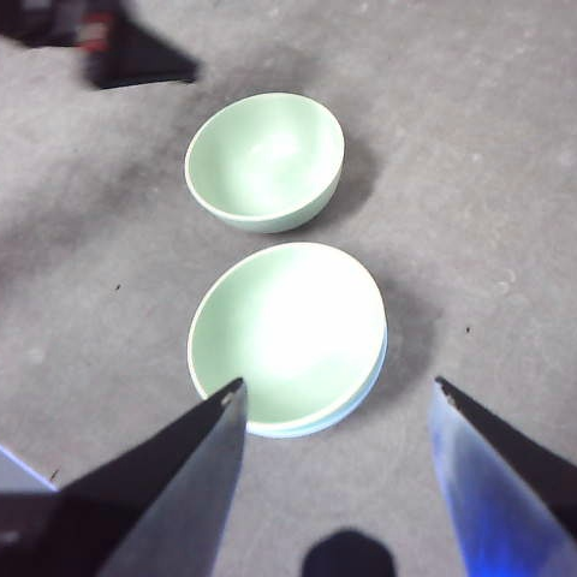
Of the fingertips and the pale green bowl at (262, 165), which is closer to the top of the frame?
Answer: the pale green bowl at (262, 165)
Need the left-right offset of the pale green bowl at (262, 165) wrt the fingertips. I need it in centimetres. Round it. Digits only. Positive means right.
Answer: -7
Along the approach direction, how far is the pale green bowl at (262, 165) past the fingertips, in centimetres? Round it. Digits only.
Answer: 39
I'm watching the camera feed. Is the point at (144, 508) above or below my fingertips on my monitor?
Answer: below
